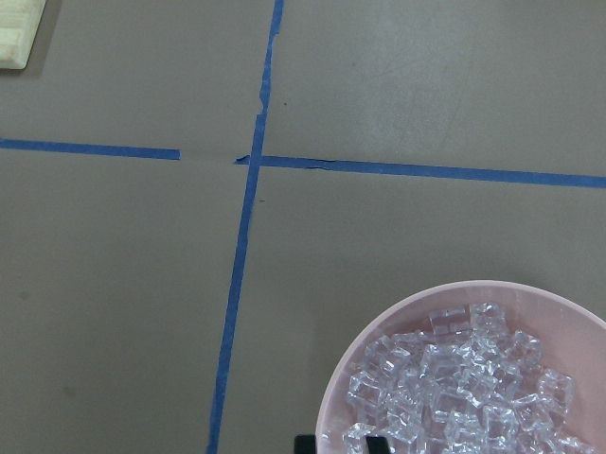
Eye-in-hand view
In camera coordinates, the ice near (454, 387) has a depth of 29.2 cm.
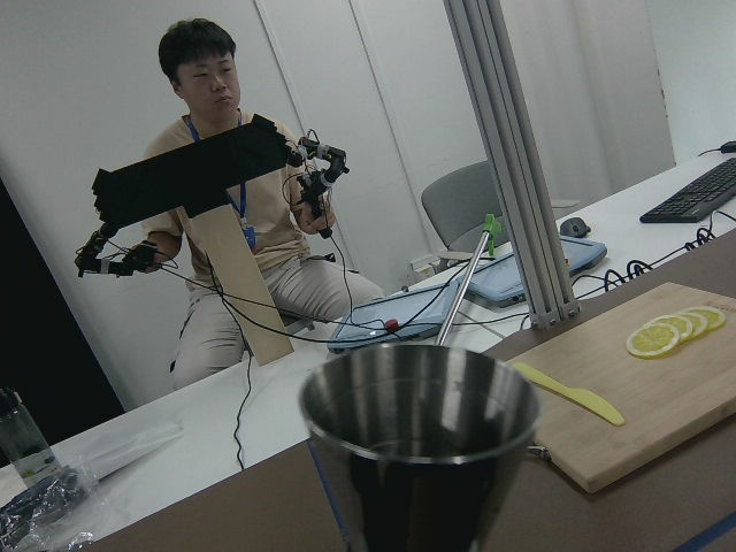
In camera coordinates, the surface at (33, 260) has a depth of 217.3 cm.
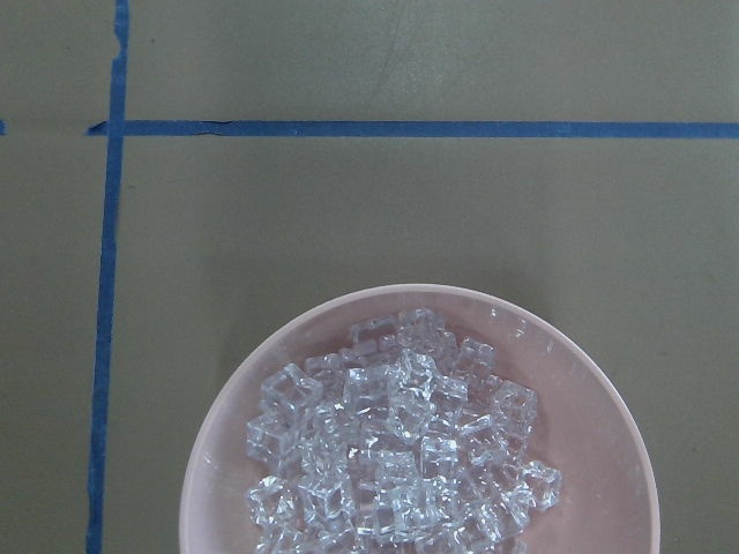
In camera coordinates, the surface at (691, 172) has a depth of 33.6 cm.
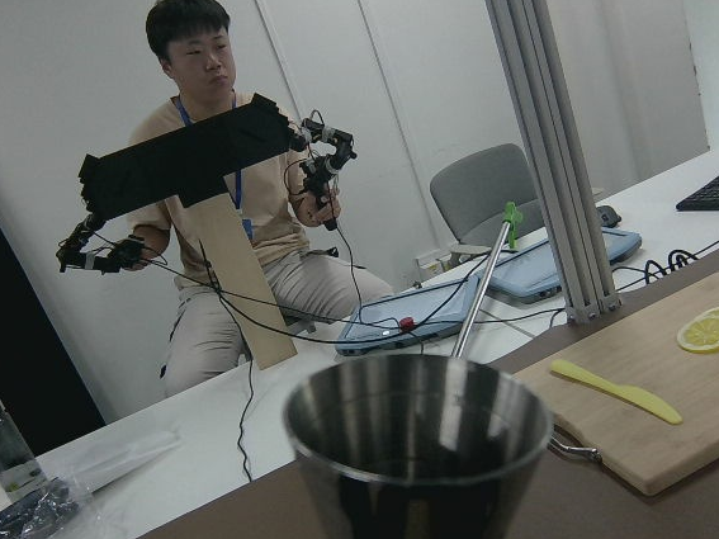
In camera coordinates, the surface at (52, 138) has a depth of 227.3 cm.
